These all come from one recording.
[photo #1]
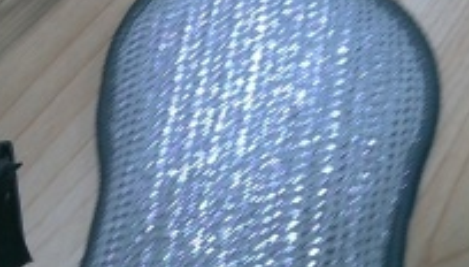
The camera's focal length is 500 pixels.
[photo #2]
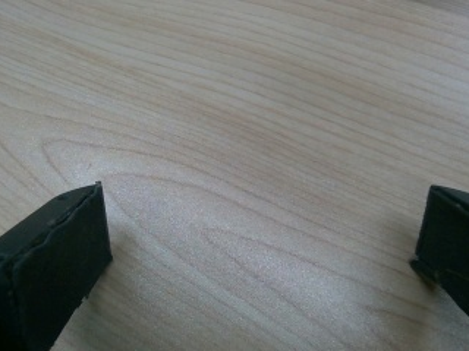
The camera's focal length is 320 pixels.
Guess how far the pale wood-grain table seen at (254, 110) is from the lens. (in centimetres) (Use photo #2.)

It's roughly 12.0 cm from the lens.

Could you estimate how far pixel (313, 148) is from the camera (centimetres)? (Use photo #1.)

Close to 14.3 cm.

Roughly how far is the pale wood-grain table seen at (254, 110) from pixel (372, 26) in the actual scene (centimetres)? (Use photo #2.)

It's about 7.1 cm.

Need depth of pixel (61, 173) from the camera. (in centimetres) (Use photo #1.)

Estimated at 16.0 cm.

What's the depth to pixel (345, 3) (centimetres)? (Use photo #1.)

That's 15.5 cm.

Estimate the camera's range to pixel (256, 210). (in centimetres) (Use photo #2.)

I'd say 10.2 cm.

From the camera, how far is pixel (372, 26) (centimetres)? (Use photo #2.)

Looks like 14.0 cm.

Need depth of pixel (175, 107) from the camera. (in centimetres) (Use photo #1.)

The depth is 14.8 cm.

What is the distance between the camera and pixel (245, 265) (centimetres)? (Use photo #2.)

I'd estimate 9.4 cm.

